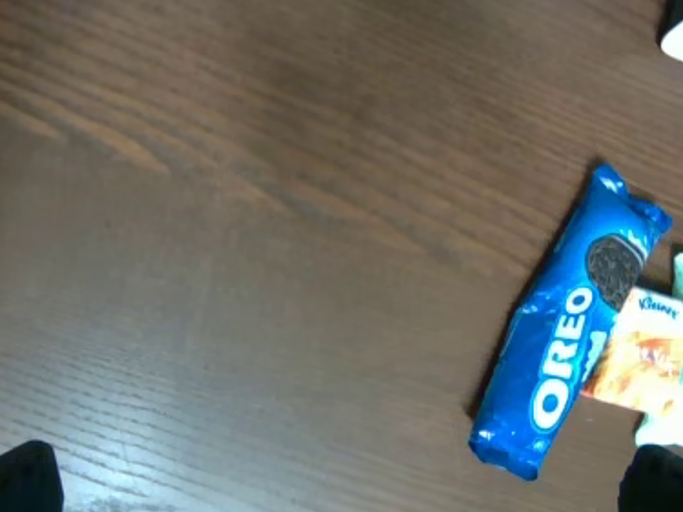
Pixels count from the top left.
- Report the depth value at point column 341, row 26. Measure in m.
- It's about 0.365 meters away.
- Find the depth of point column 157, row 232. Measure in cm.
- Approximately 34.3 centimeters.
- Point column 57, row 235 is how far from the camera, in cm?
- It's roughly 33.4 centimeters from the lens.
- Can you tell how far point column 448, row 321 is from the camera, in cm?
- 36.9 centimeters.
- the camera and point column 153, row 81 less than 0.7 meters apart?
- Yes
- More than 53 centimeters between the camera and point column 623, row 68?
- No
